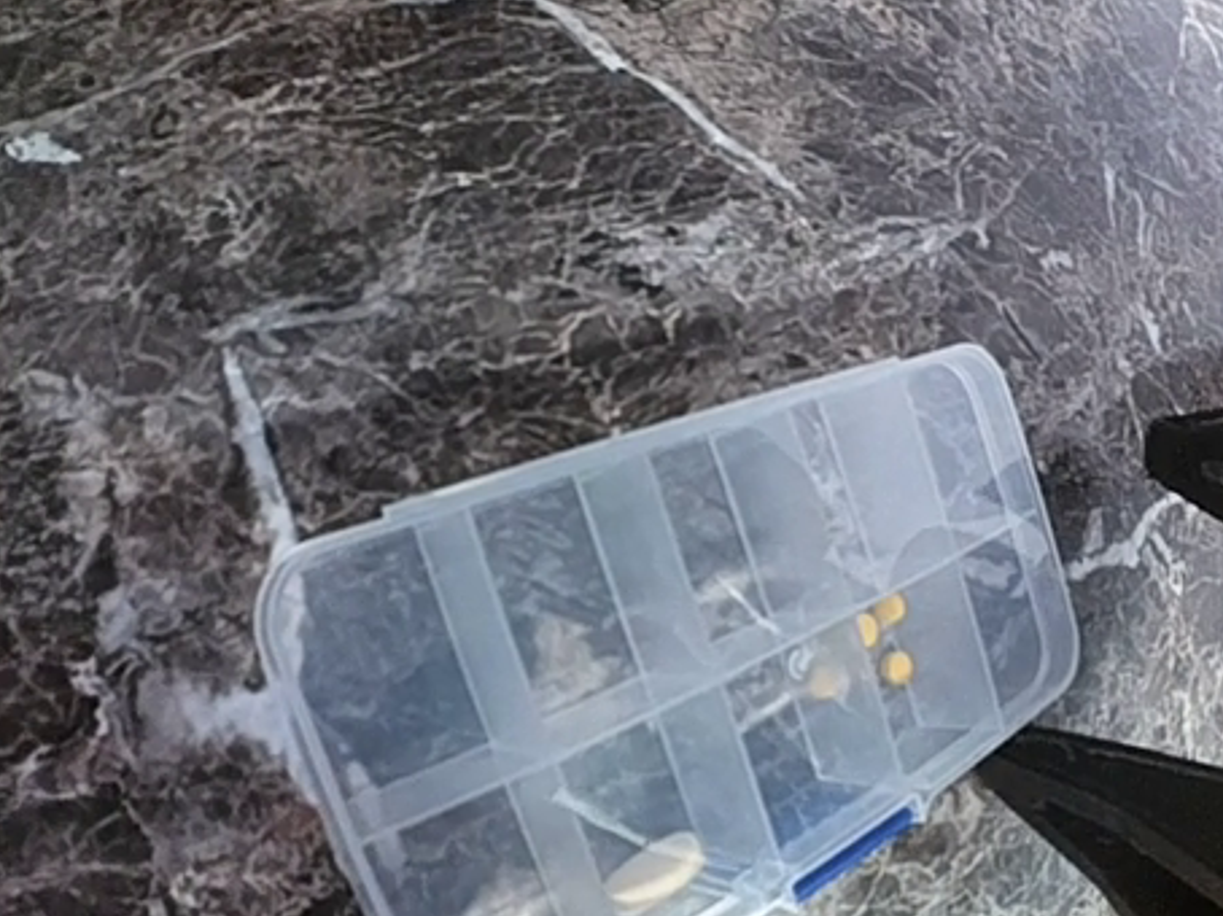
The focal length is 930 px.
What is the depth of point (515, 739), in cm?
12.1
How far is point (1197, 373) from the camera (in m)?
0.242
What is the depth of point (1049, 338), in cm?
20.1
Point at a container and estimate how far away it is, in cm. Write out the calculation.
Pixel: (620, 688)
Edges: (608, 442), (764, 912)
Apparent size = sqrt((764 - 608)^2 + (912 - 442)^2) = 495 px
Real size: about 7.0 cm
Depth = focal length * real size / apparent size = 930 * 7.0 / 495 = 13.2 cm
